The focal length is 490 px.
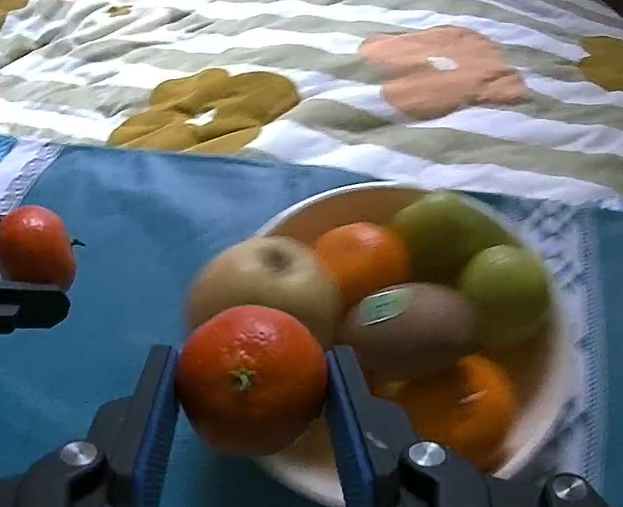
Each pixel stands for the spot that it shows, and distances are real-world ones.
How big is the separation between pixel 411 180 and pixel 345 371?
56.0cm

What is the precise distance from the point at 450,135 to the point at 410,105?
0.268 feet

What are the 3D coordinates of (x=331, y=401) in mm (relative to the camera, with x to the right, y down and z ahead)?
(5, 34, 110)

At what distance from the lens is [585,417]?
0.246 m

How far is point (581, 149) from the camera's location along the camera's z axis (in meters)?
0.632

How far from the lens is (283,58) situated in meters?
0.787

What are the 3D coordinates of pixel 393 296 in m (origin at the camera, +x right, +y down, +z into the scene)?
(0.038, 0.020, 0.222)

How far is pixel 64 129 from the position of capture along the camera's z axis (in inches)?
29.57

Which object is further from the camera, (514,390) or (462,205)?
(462,205)

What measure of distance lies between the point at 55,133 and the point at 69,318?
1.896 feet

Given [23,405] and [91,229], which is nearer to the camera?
[23,405]

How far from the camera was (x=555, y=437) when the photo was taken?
0.243 metres

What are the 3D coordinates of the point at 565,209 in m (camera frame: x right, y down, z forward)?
(0.193, -0.031, 0.333)

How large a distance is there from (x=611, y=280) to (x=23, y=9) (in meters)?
1.323

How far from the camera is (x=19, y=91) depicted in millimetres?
843

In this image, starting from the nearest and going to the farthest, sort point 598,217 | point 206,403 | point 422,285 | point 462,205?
point 206,403, point 422,285, point 462,205, point 598,217

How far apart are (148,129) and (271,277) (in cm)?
59.8

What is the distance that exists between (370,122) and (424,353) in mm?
550

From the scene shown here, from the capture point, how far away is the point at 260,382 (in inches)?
4.12

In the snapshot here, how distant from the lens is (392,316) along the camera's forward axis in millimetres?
215

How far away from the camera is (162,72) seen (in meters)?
0.816

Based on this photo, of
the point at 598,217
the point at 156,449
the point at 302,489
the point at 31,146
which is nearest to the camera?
the point at 156,449

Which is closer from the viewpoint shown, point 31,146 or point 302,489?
point 302,489
